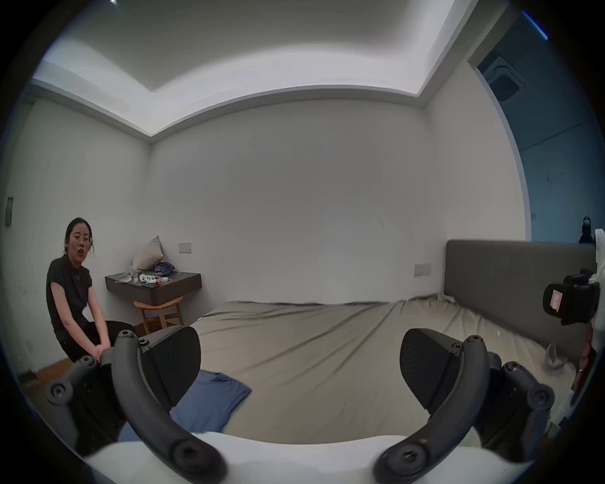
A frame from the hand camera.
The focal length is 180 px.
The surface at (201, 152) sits 1.45 m from the camera.
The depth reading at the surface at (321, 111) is 1.35 m.
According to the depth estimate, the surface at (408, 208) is 1.32 m from the camera.
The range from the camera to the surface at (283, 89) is 1.23 m.
